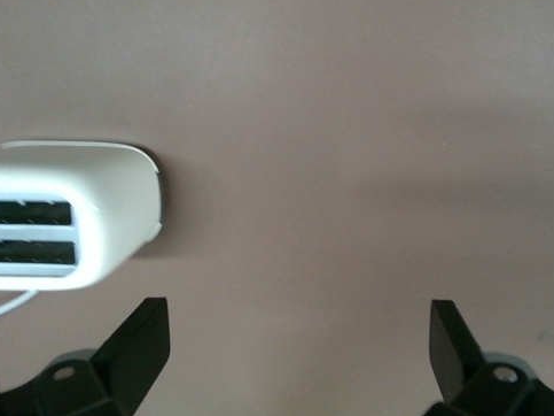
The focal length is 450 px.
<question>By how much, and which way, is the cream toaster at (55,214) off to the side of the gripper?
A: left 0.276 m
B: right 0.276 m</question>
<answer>A</answer>
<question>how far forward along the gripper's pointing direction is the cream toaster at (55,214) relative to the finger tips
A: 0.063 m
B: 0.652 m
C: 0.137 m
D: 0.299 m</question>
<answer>D</answer>
